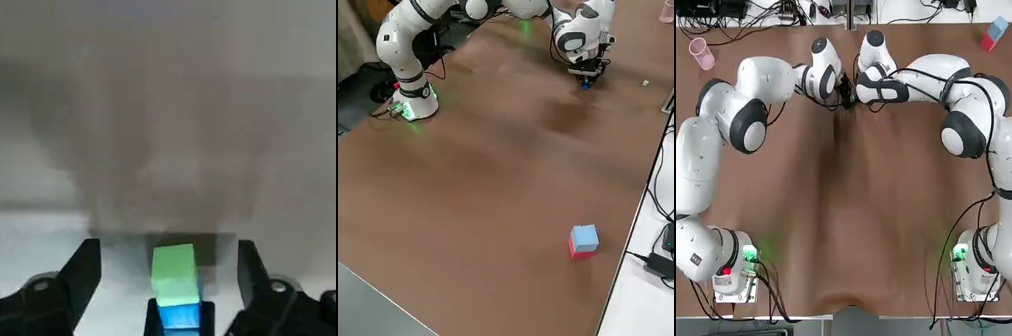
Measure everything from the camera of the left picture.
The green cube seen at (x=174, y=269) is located 1.0 in from the end effector's fingertips.
